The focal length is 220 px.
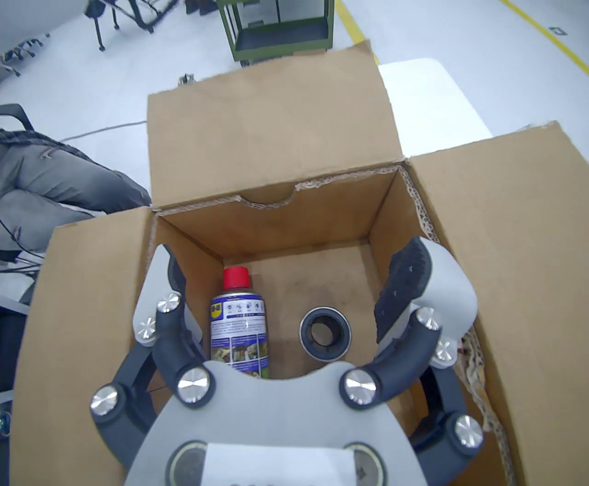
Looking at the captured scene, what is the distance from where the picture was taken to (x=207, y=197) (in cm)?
19.5

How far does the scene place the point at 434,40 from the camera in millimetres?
1434

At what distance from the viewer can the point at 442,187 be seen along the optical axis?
15.4cm

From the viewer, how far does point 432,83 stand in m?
0.395

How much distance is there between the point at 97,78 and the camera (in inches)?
66.76

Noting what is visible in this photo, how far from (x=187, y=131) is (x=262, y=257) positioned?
0.189 m

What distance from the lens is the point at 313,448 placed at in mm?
43

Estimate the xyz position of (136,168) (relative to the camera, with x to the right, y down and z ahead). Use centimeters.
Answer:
(-86.9, -37.3, 123.5)

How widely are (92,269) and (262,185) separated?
163 mm

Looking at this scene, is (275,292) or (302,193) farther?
(275,292)

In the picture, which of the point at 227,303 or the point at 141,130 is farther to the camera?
the point at 141,130

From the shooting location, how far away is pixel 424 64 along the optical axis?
41.5 cm

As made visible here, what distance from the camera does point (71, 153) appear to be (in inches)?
25.39

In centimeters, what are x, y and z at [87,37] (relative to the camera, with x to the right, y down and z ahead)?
(-212.9, -208.2, 205.8)

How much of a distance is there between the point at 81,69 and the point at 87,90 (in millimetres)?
458

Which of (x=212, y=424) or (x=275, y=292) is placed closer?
(x=212, y=424)

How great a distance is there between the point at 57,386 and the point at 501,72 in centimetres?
221.8
